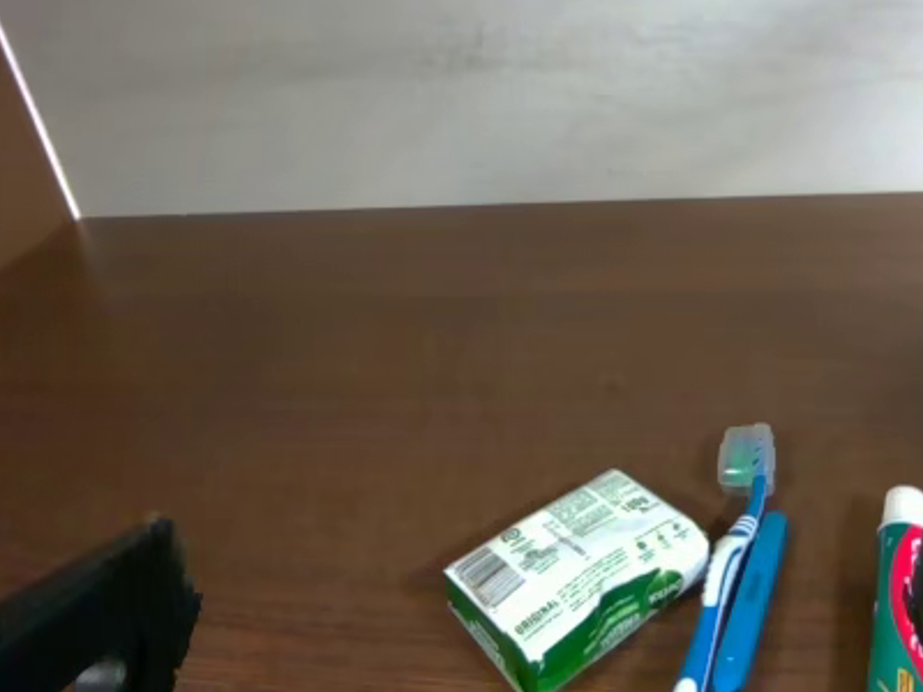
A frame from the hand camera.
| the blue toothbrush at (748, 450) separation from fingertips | 0.255 m |
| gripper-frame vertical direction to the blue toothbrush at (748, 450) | down |
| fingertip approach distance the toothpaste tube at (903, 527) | 0.142 m |
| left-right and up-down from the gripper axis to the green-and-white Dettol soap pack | right by 0.002 m, then down by 0.131 m |
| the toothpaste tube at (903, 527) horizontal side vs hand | right |
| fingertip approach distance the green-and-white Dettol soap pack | 0.114 m |
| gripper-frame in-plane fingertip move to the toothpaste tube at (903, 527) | right by 0.130 m, then down by 0.132 m |
